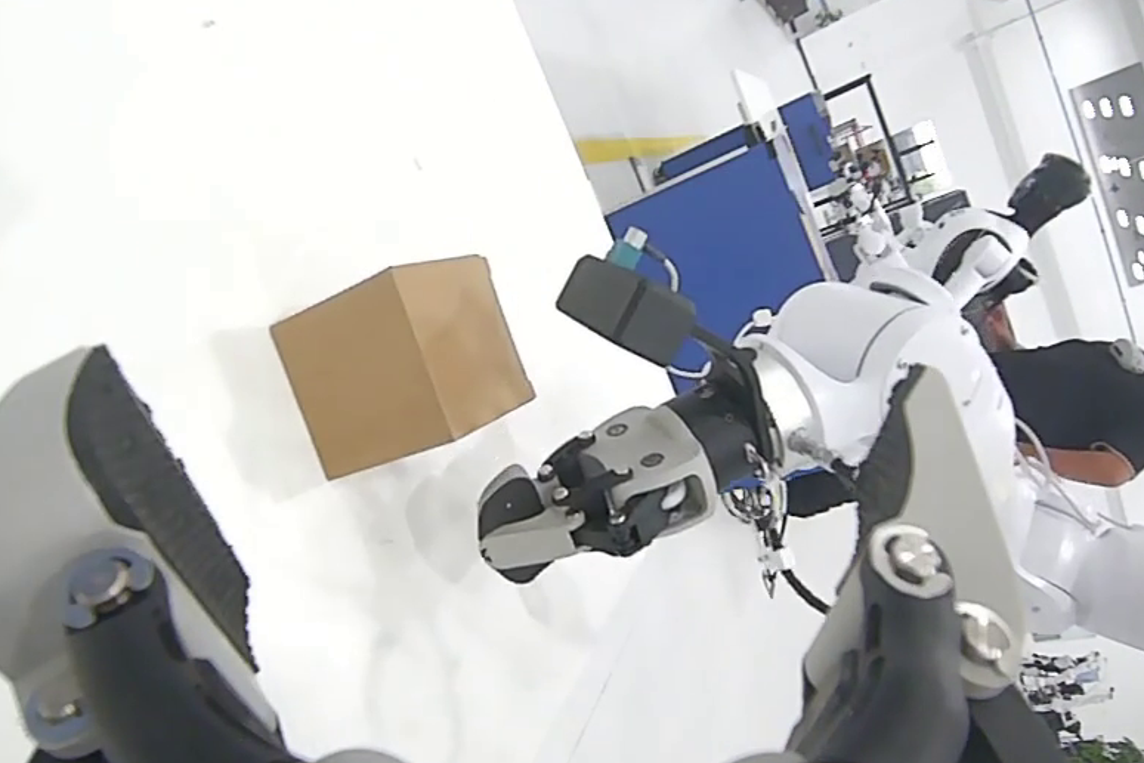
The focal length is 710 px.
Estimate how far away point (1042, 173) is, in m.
2.290
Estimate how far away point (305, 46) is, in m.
0.436
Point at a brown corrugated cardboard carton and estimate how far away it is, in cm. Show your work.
Pixel: (401, 363)
Edges: (297, 399), (506, 324)
Apparent size = sqrt((506 - 297)^2 + (399 - 324)^2) = 222 px
Real size ≈ 10.9 cm
Distance = focal length * real size / apparent size = 710 * 10.9 / 222 = 34.9 cm
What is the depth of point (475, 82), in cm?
61.0
